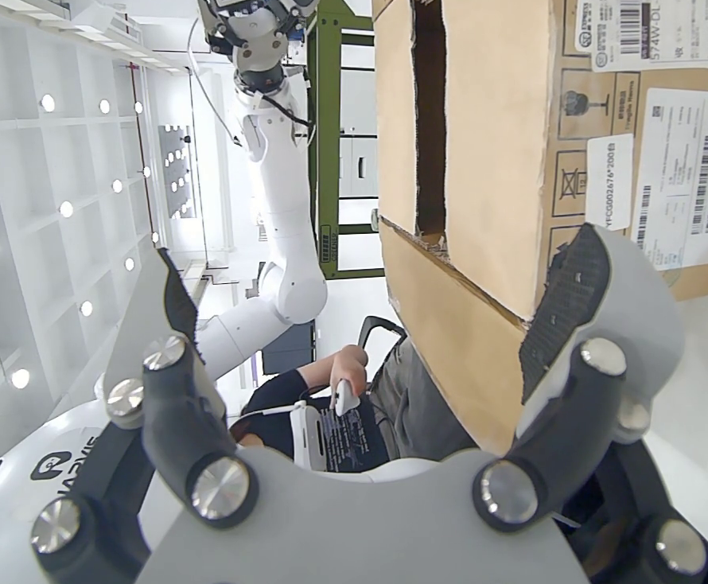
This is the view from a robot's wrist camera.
pixel (636, 155) further than 0.08m from cam
True or false?
=> true
Depth to pixel (694, 380), please. In m, please.
=> about 0.264m
What depth does the camera see pixel (55, 325) at (m)?
=> about 5.118m
How far off is pixel (23, 5) from whoever took this picture (m)?
=> about 3.887m
Find the distance between pixel (646, 218) and the camera. In m, please.
=> about 0.184m
